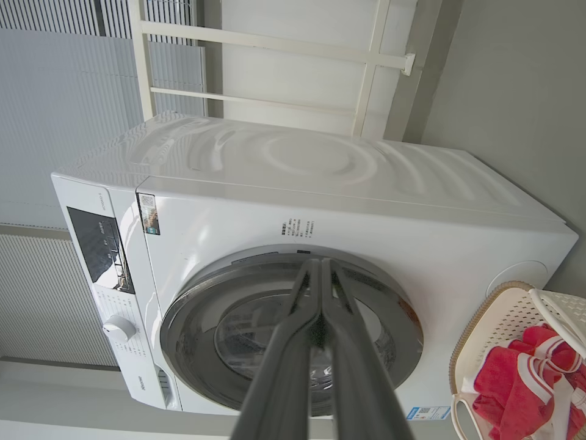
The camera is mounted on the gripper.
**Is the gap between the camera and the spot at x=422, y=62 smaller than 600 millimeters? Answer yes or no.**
no

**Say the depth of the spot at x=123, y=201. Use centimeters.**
about 43.3 centimeters

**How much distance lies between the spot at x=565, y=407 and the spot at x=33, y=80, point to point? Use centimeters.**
about 177.5 centimeters

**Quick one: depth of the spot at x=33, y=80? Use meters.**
about 1.185 meters

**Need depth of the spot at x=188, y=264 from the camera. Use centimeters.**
about 48.5 centimeters

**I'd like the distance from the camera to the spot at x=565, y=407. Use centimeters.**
about 32.8 centimeters

